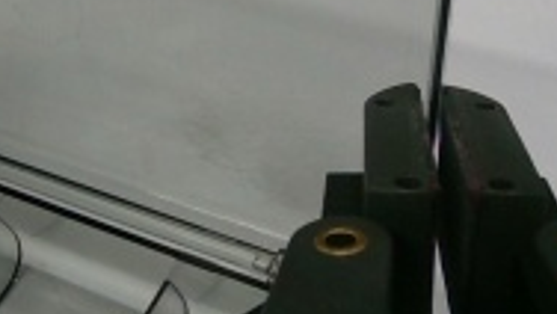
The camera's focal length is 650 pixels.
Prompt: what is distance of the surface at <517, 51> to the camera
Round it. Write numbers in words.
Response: Twenty-two centimetres

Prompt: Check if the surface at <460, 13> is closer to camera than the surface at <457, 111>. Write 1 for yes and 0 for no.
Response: 0

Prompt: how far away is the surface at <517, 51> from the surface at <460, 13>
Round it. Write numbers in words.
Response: Three centimetres

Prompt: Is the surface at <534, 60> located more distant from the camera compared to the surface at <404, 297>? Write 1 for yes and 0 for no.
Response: 1

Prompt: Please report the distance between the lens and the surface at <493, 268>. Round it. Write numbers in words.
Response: Eight centimetres

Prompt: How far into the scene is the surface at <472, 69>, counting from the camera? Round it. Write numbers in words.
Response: Twenty-one centimetres

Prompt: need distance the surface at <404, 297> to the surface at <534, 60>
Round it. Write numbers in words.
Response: Sixteen centimetres

